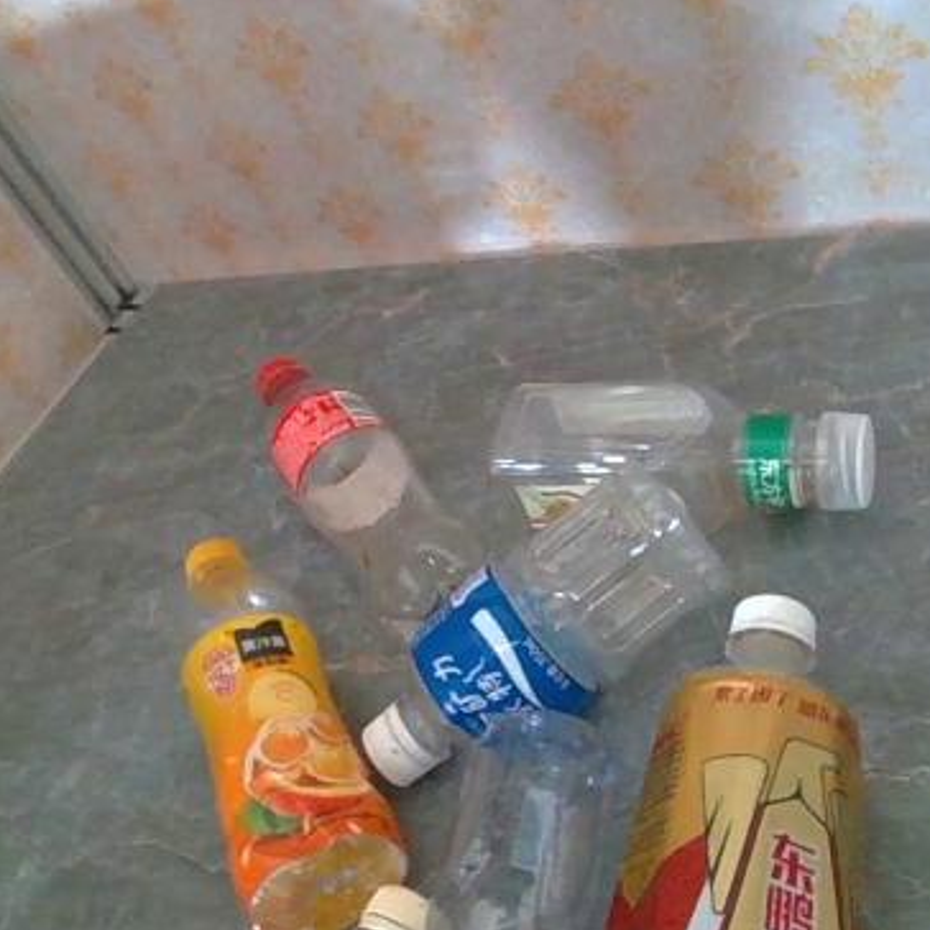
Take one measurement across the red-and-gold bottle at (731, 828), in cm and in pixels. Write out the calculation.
Real size: about 6.9 cm
Opposite edges: (634, 826), (861, 831)
Apparent size = sqrt((861 - 634)^2 + (831 - 826)^2) = 227 px
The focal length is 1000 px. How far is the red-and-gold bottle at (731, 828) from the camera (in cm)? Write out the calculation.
Distance from the camera = focal length * real size / apparent size = 1000 * 6.9 / 227 = 30.4 cm
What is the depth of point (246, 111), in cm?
68.7
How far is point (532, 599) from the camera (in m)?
0.382
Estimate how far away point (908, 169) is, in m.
0.525
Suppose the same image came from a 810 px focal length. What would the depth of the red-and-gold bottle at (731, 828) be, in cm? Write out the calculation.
Distance from the camera = focal length * real size / apparent size = 810 * 6.9 / 227 = 24.6 cm
